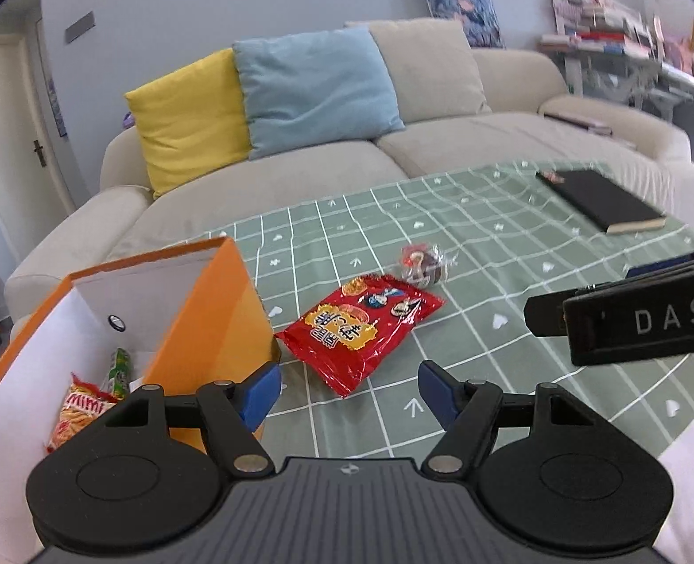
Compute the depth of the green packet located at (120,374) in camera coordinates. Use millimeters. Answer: 259 mm, roughly.
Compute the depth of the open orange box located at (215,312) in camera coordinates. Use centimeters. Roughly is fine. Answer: 18 cm.
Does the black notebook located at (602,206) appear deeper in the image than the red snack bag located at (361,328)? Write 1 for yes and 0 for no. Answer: 1
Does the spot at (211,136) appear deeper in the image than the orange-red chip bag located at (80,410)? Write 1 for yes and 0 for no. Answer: 1
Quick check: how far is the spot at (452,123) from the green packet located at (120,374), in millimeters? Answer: I'd say 930 mm.
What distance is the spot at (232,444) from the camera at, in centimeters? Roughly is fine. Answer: That's 7 cm.
